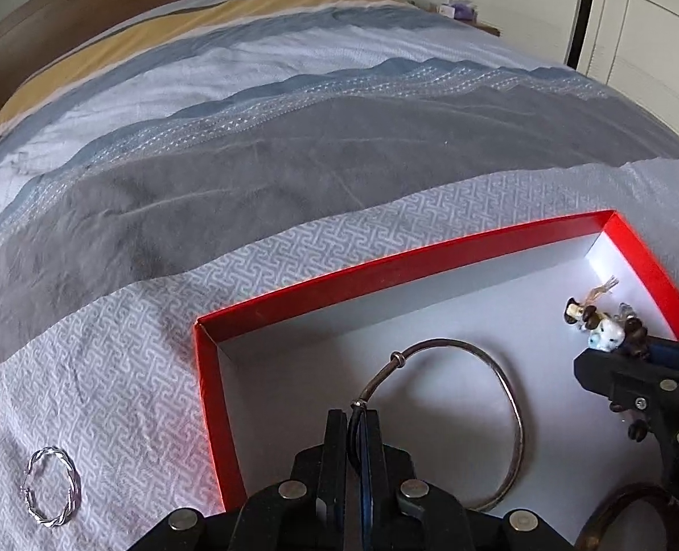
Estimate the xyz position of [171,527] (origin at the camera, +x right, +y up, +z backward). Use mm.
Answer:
(-35, -49, -52)

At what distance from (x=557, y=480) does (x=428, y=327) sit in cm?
8.3

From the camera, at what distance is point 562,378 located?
123mm

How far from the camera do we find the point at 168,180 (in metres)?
0.221

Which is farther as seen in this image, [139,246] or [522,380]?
[139,246]

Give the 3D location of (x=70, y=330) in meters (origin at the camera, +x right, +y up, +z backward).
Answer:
(-0.142, -0.022, -0.144)

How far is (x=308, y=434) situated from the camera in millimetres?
116

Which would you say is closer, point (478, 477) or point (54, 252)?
point (478, 477)

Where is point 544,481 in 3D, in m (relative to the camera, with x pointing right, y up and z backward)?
(0.077, -0.074, -0.098)

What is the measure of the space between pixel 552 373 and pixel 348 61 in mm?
412

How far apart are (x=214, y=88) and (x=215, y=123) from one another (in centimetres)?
11.9

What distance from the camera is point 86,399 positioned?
0.122 meters

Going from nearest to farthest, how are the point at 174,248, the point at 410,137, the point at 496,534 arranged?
the point at 496,534, the point at 174,248, the point at 410,137

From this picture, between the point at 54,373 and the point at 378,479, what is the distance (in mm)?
166

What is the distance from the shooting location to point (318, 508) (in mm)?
63

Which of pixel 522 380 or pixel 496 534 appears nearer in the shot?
pixel 496 534

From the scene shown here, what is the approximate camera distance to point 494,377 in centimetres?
12.6

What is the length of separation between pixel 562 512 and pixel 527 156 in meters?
0.230

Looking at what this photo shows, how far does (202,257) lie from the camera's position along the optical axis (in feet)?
0.557

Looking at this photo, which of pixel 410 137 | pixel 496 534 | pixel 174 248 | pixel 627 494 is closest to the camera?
pixel 496 534

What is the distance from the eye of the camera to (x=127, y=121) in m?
0.326

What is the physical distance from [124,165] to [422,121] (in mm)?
244

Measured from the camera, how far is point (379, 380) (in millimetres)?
120
